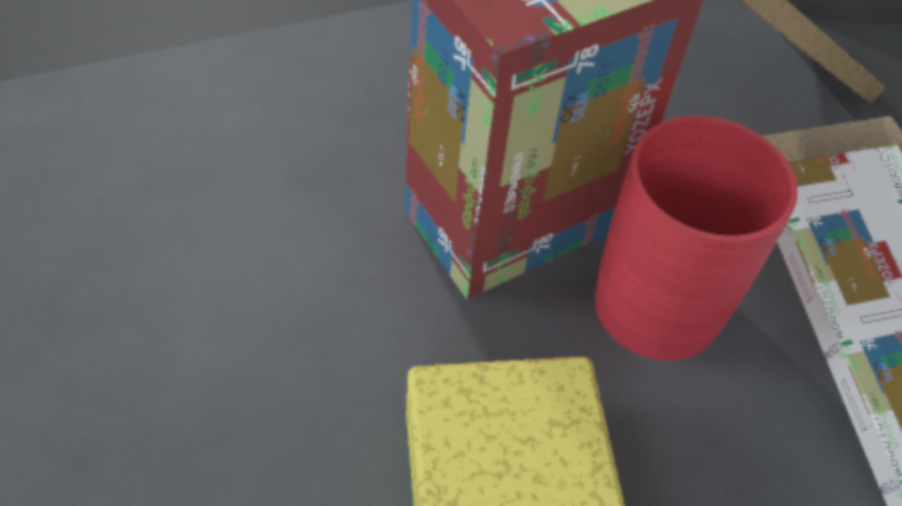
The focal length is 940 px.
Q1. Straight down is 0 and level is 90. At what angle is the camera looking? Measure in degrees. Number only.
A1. 37

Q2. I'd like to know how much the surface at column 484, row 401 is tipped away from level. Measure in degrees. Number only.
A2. 0

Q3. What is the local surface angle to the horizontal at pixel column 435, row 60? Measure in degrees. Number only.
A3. 90

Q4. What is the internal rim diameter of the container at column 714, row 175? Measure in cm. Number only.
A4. 5

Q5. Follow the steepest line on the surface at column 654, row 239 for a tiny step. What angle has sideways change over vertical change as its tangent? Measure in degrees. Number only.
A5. 0

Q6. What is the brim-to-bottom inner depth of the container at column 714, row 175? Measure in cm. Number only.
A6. 8

